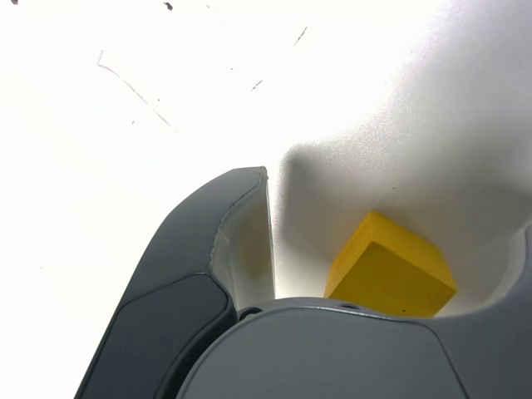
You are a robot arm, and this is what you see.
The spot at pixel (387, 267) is 4.0 cm above the work surface.
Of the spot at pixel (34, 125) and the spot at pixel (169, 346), the spot at pixel (34, 125) is lower.
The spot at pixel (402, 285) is 4.0 cm above the work surface.
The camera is 16.6 cm above the work surface.
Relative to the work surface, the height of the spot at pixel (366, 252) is 4.0 cm.
